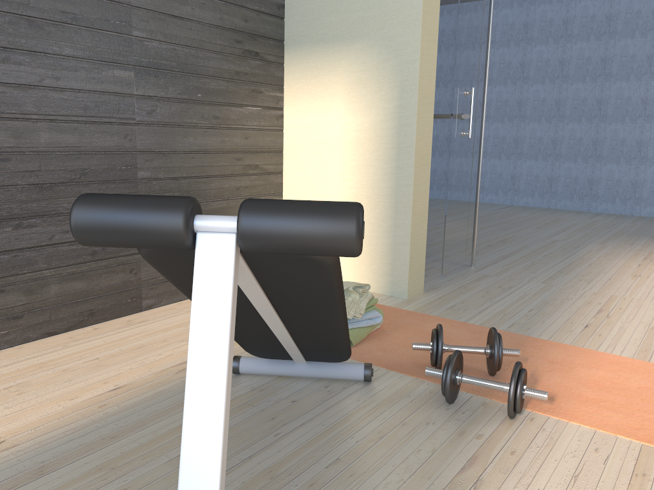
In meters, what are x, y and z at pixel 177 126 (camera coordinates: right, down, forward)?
(-0.73, -0.58, 2.76)

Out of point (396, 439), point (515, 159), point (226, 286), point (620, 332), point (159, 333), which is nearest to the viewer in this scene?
point (226, 286)

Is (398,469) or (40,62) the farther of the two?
(40,62)

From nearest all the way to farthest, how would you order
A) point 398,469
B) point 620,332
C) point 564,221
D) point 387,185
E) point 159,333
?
point 398,469, point 159,333, point 620,332, point 387,185, point 564,221

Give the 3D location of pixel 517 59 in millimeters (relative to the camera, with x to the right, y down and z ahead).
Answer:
(2552, -2501, 7609)

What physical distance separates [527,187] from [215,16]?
233 inches

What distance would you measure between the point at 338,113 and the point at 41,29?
5.00 feet

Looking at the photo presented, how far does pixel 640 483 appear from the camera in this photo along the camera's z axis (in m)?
1.44

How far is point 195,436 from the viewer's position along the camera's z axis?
2.67 ft

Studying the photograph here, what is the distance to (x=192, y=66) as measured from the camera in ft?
9.13

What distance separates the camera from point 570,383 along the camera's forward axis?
6.64ft

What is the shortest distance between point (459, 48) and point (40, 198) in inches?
92.6

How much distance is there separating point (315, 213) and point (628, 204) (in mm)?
7325

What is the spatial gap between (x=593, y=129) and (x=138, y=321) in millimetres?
6514

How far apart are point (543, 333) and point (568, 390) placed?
618 mm

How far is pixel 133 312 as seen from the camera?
2.68 m

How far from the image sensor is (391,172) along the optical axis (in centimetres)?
301

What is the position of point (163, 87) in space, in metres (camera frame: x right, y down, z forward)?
(-0.77, -0.74, 2.66)

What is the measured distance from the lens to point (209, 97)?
2.89 m

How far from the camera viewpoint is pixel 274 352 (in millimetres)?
1826

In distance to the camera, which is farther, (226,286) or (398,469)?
(398,469)

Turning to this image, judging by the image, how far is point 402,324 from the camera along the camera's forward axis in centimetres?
263

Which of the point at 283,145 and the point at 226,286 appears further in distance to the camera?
the point at 283,145
